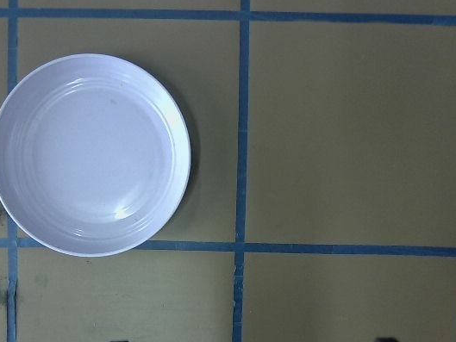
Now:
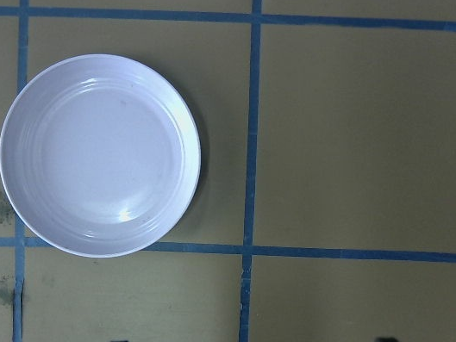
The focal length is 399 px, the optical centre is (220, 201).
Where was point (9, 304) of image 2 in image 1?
[2, 305]
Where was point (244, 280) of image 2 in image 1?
[236, 277]
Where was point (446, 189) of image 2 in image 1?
[437, 183]
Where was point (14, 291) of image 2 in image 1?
[7, 292]
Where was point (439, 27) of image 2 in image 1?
[427, 21]
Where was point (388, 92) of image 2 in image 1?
[377, 87]
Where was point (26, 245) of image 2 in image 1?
[19, 245]
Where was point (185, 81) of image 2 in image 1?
[175, 79]
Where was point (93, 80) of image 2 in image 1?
[83, 80]
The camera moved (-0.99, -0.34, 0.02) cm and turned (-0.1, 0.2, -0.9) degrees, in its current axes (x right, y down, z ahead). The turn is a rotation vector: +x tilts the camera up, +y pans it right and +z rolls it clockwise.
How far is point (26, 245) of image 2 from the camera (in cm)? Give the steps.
Match in image 1: (19, 245)
Lens distortion: small
With the camera's turn undone = (19, 245) rotated by (0.1, -0.2, 0.9) degrees = (17, 241)
Shift in x = 17 − 26 = -9 px, too small to triangulate
Depth ≈ 41.6 cm
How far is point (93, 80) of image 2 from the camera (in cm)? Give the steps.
Match in image 1: (83, 80)
Lens distortion: small
With the camera's turn undone = (83, 80) rotated by (0.1, -0.2, 0.9) degrees = (83, 77)
Shift in x = 83 − 93 = -10 px
Pixels from centre = 83 − 220 = -137 px
Depth = (focal length × move right − pixels from centre × move ahead) / shift = (399 × (-0.99) − (-137) × 0.02) / (-10) = (-395.01 − (-2.74)) / (-10) = -392.27 / (-10) = 39.2 cm
